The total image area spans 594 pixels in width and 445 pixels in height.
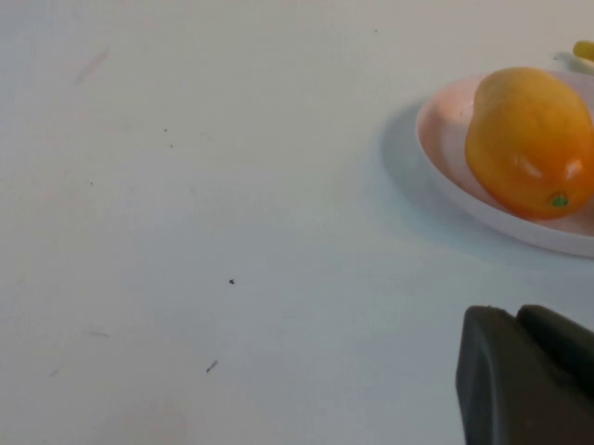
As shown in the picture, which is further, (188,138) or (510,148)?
(188,138)

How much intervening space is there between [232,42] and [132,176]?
19.7 cm

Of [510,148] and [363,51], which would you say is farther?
[363,51]

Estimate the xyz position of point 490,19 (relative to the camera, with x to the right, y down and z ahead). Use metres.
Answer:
(0.182, -0.195, 0.521)

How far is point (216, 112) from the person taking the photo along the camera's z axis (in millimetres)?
415

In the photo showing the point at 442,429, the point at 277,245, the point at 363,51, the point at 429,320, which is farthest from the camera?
the point at 363,51

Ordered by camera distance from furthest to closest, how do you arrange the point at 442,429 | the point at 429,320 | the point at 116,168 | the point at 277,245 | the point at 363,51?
the point at 363,51 > the point at 116,168 > the point at 277,245 > the point at 429,320 > the point at 442,429

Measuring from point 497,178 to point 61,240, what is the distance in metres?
0.24

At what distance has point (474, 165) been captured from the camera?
0.31m

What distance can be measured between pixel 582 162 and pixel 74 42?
42.8 centimetres

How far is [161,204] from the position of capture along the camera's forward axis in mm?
341

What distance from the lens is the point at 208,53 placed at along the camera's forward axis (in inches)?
19.10

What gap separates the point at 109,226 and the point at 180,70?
0.615 ft

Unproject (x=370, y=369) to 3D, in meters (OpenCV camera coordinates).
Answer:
(0.035, 0.063, 0.252)

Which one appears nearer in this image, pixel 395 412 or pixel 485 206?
pixel 395 412

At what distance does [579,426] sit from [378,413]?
177mm

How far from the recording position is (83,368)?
25.8 cm

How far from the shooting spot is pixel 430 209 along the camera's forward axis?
1.084 ft

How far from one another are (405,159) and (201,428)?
216 millimetres

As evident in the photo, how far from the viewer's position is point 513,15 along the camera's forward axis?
527 mm

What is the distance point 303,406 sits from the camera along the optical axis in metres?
0.24

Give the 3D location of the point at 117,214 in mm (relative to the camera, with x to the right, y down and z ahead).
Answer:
(-105, -9, 335)

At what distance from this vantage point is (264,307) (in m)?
0.28
